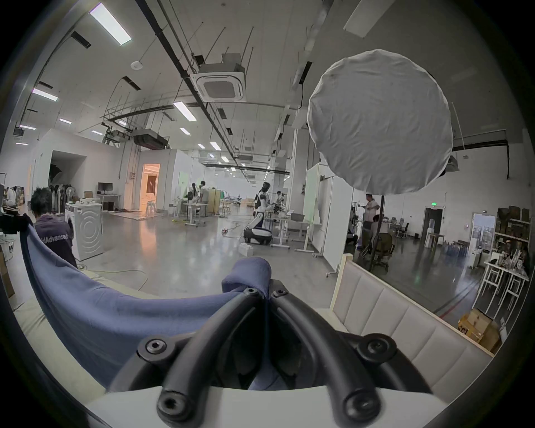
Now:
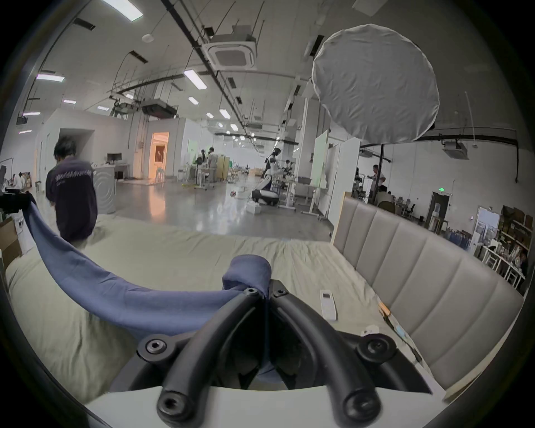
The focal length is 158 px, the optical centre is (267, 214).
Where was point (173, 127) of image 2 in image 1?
[164, 158]
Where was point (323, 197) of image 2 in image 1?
[317, 232]
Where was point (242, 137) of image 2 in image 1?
[232, 168]
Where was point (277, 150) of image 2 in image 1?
[267, 185]
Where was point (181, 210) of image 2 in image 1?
[170, 252]
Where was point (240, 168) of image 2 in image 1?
[231, 200]
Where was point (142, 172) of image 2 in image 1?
[133, 204]
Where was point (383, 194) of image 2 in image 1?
[378, 224]
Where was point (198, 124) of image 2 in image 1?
[189, 155]
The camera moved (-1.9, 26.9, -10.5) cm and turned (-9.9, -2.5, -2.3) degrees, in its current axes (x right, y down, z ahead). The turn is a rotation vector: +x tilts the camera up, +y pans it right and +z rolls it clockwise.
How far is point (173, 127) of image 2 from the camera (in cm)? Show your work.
Match in image 1: (164, 158)
Lens distortion: too large to triangulate
Estimated depth ~ 566.4 cm
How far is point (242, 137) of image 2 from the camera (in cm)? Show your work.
Match in image 1: (232, 168)
Lens distortion: too large to triangulate
Estimated depth ~ 665.8 cm
